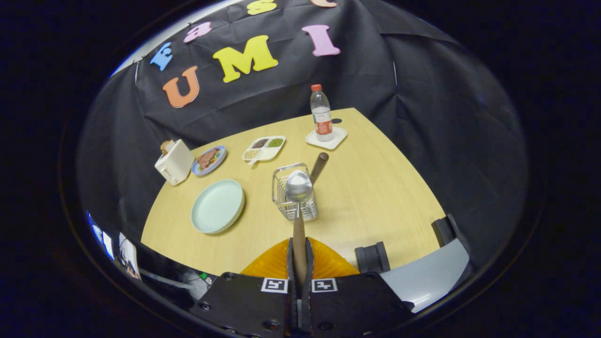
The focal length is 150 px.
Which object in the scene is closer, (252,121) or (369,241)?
(369,241)

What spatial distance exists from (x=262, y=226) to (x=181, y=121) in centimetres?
114.5

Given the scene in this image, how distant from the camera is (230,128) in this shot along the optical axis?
3.111 feet

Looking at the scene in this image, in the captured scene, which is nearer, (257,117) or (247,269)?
(247,269)

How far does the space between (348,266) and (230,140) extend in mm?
896

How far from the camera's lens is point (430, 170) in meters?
0.722

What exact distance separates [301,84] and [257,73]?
11.87 inches

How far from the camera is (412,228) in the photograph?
0.225 m

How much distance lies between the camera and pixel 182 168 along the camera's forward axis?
569mm

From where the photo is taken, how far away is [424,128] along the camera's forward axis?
662 millimetres

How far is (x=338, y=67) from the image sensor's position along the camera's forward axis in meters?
0.704

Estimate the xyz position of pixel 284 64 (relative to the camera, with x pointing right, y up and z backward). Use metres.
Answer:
(-0.124, 0.761, -0.687)

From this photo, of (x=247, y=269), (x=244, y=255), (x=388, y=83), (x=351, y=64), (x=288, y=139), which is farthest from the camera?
(x=388, y=83)

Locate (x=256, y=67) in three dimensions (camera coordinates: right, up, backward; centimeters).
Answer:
(-30.9, 75.7, -69.1)

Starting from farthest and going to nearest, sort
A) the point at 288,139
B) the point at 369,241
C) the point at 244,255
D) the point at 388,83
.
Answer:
the point at 388,83
the point at 288,139
the point at 244,255
the point at 369,241

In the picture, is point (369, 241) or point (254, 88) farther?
point (254, 88)

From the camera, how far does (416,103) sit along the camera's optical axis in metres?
0.635

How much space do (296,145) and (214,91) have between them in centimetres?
79.9

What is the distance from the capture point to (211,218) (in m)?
0.366

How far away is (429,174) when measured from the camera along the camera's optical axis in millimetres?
735

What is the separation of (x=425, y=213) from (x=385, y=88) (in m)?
0.957

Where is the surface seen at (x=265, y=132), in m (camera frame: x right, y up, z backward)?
(-0.208, 0.236, -0.748)

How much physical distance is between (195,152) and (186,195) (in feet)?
1.591
